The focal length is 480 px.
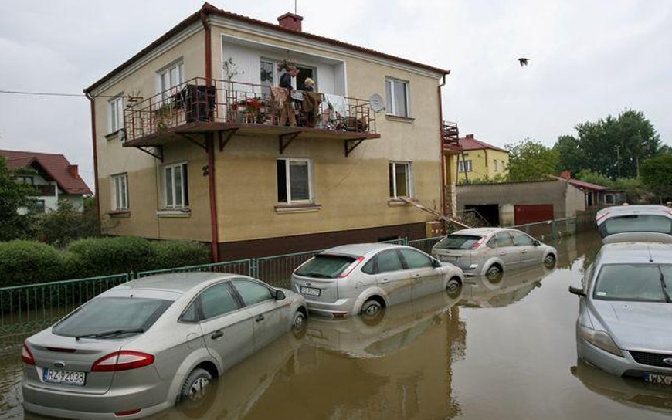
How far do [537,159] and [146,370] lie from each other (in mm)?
41658

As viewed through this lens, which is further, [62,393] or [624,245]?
[624,245]

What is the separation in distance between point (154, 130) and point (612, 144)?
7711cm

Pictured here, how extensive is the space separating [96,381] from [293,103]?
9.20 metres

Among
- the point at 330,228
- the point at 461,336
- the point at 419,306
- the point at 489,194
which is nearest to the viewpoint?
the point at 461,336

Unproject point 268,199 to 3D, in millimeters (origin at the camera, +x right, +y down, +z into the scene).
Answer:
(-1834, -284, 12919)

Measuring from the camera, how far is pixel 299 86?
48.4 ft

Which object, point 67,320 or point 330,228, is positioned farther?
point 330,228

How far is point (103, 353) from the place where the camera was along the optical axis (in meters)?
4.60

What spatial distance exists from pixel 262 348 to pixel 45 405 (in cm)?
282

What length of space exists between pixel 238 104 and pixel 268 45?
101 inches

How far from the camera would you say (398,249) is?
32.5 feet

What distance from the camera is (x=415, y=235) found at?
56.7 ft

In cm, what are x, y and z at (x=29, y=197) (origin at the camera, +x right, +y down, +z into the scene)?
(-1083, -45, 1675)

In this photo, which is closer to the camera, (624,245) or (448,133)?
(624,245)

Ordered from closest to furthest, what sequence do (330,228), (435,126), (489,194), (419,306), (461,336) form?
1. (461,336)
2. (419,306)
3. (330,228)
4. (435,126)
5. (489,194)

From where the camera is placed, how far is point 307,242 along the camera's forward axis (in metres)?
13.7

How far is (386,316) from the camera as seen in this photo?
8986mm

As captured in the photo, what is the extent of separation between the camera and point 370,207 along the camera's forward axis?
15.7 metres

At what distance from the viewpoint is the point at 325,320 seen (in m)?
8.77

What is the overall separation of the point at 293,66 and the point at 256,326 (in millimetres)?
9146

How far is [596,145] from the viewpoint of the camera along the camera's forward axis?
247 ft

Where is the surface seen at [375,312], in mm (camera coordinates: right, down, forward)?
(754, 1941, 9069)
